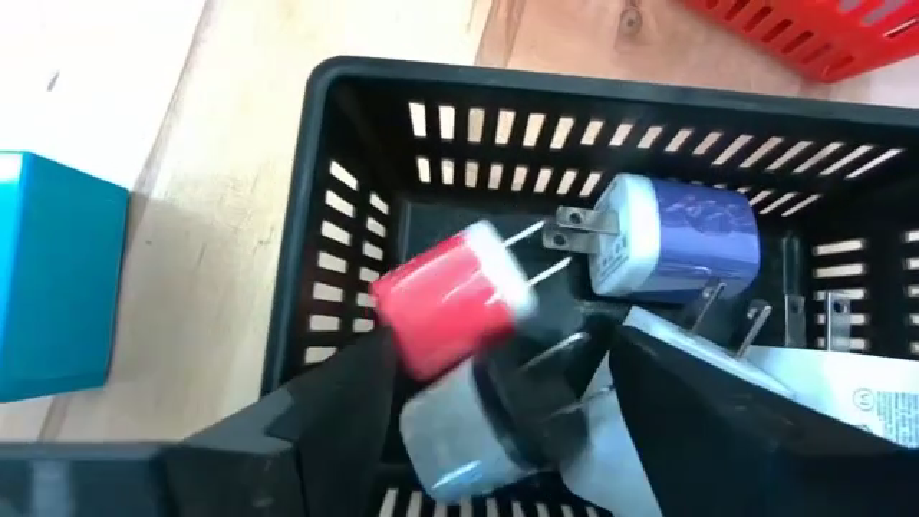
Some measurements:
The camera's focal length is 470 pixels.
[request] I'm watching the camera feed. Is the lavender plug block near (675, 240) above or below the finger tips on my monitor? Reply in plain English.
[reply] In the 2D image, the lavender plug block near (675, 240) is above the finger tips.
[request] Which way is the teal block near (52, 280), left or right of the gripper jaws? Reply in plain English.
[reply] Relative to the end effector, the teal block near (52, 280) falls on the left.
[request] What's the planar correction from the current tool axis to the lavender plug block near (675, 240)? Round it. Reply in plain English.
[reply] To line the gripper up with the lavender plug block near (675, 240) in its own frame, it should move 4 centimetres to the right and 2 centimetres up.
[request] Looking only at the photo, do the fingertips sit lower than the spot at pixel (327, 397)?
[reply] No.
